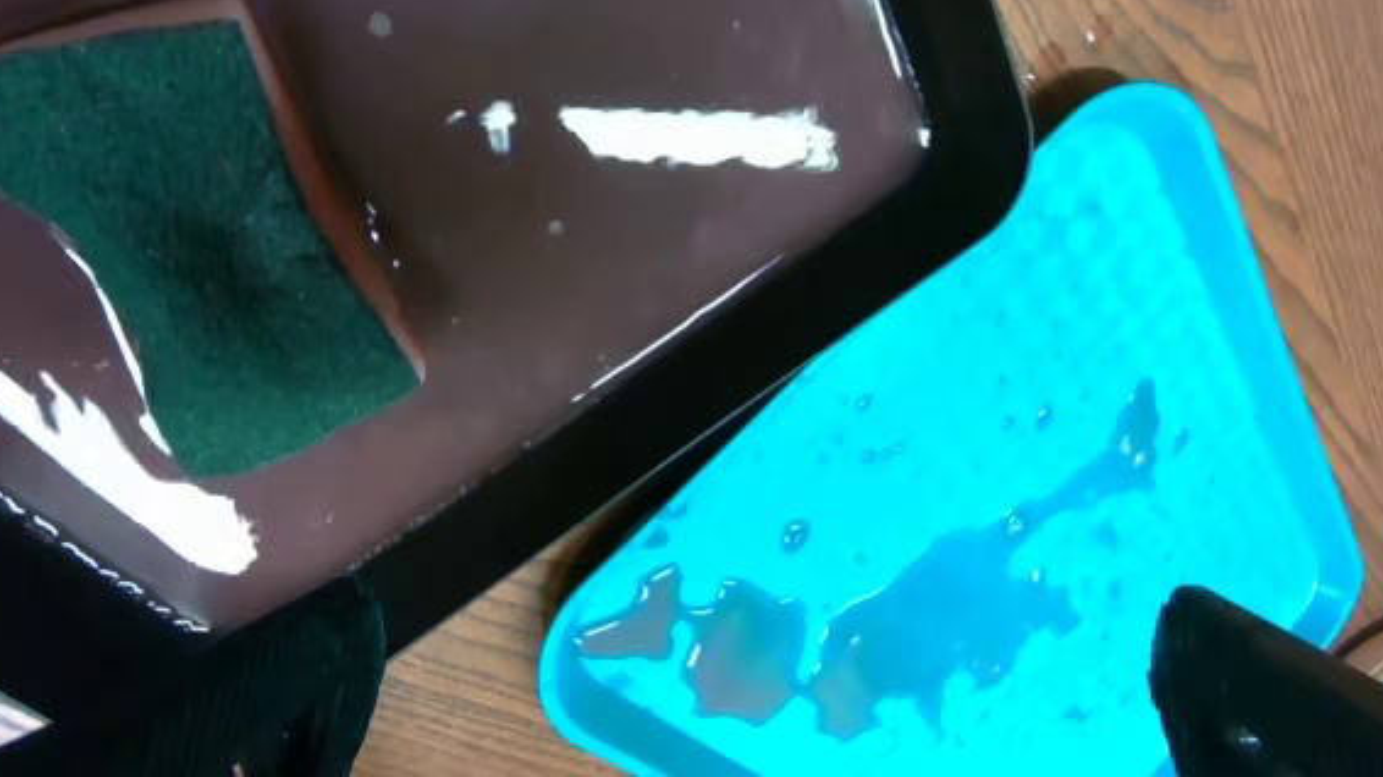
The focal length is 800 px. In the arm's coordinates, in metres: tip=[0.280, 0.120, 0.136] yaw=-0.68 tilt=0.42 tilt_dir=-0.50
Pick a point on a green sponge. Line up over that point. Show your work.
Green sponge: at (133, 150)
Where the gripper would land: (554, 281)
Offset right in the picture: about -0.079 m
Offset up in the picture: about 0.044 m
Picture right, in the arm's axes = (cos(yaw), sin(yaw)) = (cos(-0.68), sin(-0.68)) = (0.778, -0.629)
Picture up, in the arm's axes = (-sin(yaw), cos(yaw)) = (0.629, 0.778)
Move = offset right * picture right + offset up * picture up = -0.079 * (0.778, -0.629) + 0.044 * (0.629, 0.778) = (-0.034, 0.084) m
Target = tip + move = (0.280, 0.120) + (-0.034, 0.084) = (0.246, 0.204) m
Distance to move = sqrt((-0.034)^2 + 0.084^2) = 0.091 m
Lined up already (within 0.02 m)? 0.091 >= 0.02, so no
